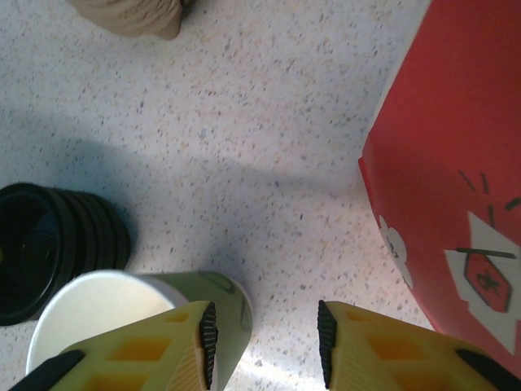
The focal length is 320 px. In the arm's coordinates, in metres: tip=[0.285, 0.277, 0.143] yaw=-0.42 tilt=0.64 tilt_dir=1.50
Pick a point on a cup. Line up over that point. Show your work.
Cup: at (103, 300)
Going straight down, the gripper lands at: (313, 274)
Error right in the image: about -0.082 m
Error up in the image: about -0.003 m
Image right, in the arm's axes = (cos(yaw), sin(yaw)) = (cos(-0.42), sin(-0.42)) = (0.913, -0.408)
Image up, in the arm's axes = (-sin(yaw), cos(yaw)) = (0.408, 0.913)
Move = error right * image right + error up * image up = -0.082 * (0.913, -0.408) + (-0.003) * (0.408, 0.913) = (-0.076, 0.031) m
Target = tip + move = (0.285, 0.277) + (-0.076, 0.031) = (0.209, 0.308) m
Distance to move = sqrt((-0.076)^2 + 0.031^2) = 0.082 m
Lined up to begin with (within 0.02 m)? 0.082 >= 0.02, so no
